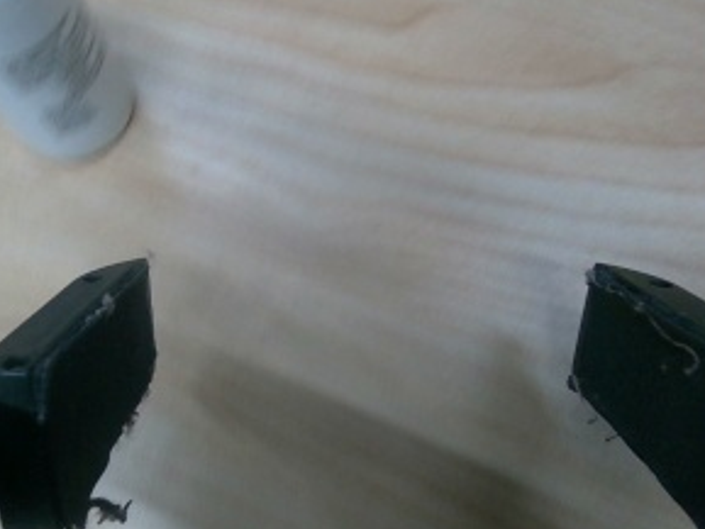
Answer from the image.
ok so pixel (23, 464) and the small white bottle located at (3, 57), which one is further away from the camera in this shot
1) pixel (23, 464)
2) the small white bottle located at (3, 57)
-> 2
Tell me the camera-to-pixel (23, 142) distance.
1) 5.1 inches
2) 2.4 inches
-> 1
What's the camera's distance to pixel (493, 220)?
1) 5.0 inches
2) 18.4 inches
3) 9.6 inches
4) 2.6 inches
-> 1
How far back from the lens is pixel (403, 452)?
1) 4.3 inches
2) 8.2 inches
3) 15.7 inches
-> 1
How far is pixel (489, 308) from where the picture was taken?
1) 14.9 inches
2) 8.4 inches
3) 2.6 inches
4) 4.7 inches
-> 4
